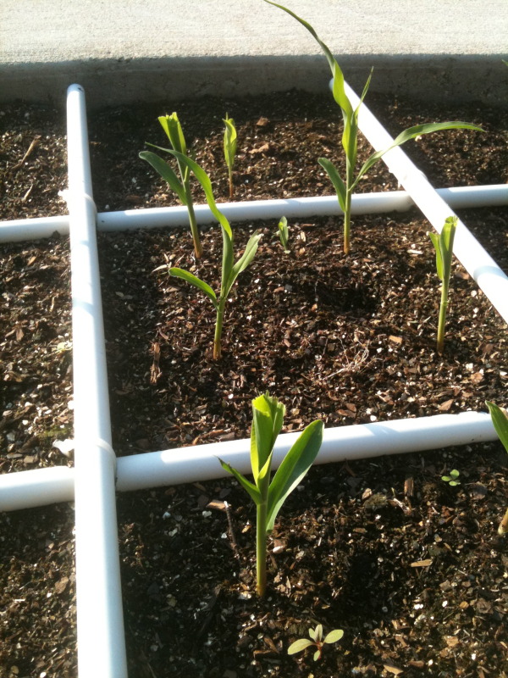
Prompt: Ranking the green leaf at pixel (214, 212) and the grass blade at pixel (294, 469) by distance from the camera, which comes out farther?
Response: The green leaf

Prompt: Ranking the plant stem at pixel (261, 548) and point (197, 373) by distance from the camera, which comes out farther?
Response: Point (197, 373)

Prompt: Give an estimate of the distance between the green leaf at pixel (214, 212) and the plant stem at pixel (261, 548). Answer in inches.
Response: 8.6 in

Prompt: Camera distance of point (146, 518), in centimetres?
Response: 57.0 cm

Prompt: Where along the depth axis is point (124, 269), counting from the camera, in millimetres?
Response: 744 mm

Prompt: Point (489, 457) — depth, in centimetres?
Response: 60.8 cm

